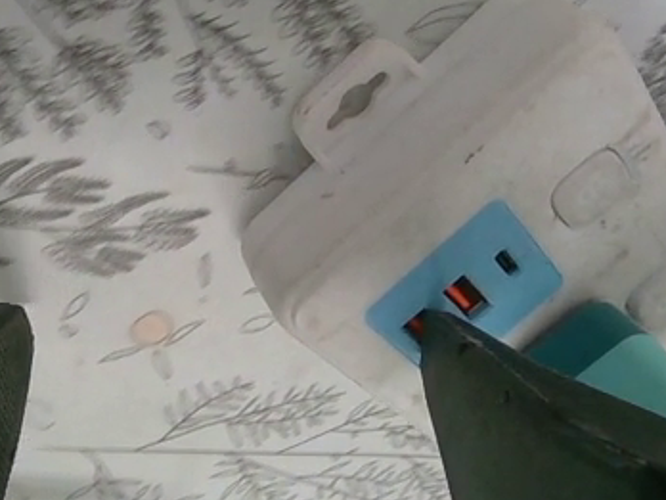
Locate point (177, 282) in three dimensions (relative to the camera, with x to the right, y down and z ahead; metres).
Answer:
(-0.034, 0.007, 0.162)

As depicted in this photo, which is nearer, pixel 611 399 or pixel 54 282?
pixel 611 399

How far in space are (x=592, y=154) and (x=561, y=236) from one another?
1.7cm

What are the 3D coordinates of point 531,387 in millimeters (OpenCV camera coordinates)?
(26, 18, 104)

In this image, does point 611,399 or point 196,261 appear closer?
point 611,399

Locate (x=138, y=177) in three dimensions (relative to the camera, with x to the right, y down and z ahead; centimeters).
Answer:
(-3.8, -1.4, 14.4)

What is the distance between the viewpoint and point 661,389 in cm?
15.4

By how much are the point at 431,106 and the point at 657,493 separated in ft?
0.29

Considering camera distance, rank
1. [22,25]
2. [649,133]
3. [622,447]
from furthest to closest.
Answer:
[649,133], [22,25], [622,447]

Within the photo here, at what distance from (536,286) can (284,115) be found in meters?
0.06

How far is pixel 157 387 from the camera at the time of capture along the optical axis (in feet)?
0.58

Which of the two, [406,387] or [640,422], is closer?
[640,422]

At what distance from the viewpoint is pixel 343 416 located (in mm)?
209

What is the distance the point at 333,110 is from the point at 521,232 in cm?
4.3

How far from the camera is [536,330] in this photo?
165 mm

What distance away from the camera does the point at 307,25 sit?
14.2 cm

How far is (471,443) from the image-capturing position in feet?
0.40

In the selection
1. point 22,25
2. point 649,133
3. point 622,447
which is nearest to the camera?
point 622,447

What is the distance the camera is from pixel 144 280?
0.16m

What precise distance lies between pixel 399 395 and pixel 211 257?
4.9 centimetres

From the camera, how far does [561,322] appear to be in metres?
0.17

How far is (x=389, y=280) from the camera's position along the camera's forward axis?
14.4 cm

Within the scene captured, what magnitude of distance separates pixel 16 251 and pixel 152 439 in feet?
0.22
